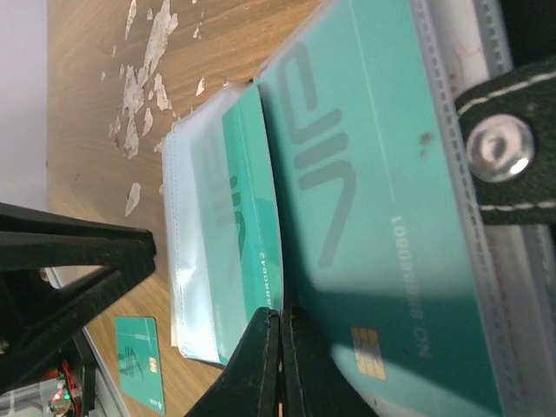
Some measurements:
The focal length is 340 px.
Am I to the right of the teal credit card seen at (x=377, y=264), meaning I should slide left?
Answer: No.
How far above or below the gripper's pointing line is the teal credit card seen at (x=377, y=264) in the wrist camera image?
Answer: 3.2 centimetres up.
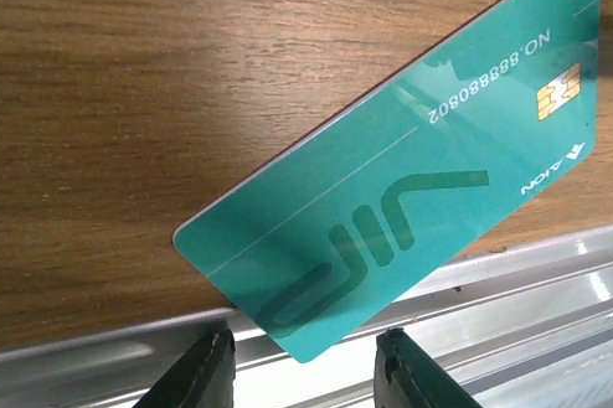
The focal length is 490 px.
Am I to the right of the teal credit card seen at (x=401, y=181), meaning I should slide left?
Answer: No.
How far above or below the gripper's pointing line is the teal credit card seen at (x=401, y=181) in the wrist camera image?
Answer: 3.3 centimetres up.
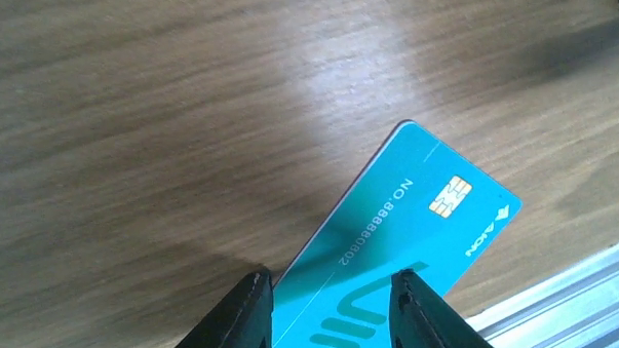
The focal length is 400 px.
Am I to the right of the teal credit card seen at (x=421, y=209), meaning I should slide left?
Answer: No.
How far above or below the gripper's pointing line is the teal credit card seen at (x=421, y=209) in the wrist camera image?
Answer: 1.5 centimetres up.
